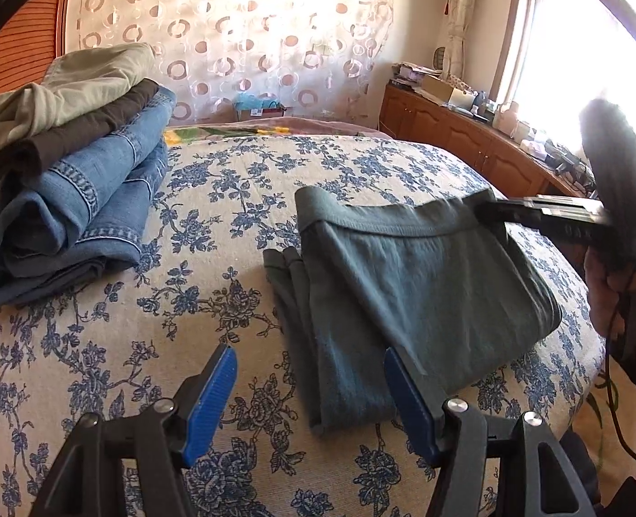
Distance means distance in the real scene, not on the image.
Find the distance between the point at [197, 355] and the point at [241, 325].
33 millimeters

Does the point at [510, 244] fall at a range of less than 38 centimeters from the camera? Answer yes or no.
Yes

